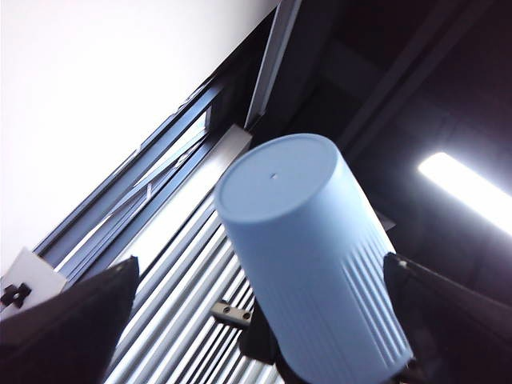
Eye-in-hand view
Would the gripper still be short of the pale cup at (308, 256) after advancing 2 in in the direction it points? Yes or no?
No
In the left-right direction, how far is the pale cup at (308, 256) from the fingers, in inches? Just the number. Positive means right.
+0.8
